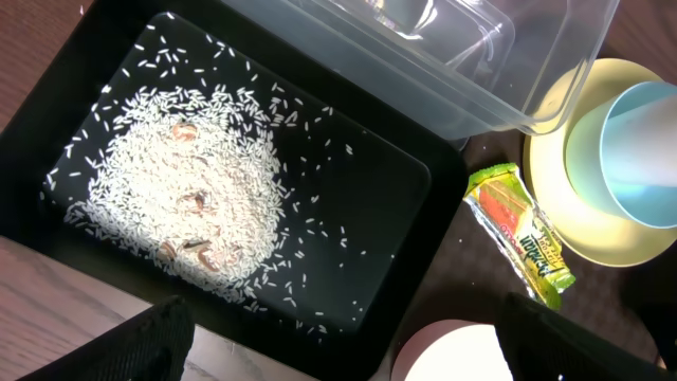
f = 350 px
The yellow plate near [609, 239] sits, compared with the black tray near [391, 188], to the right in the photo.
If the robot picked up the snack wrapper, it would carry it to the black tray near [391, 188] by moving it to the left in the frame.
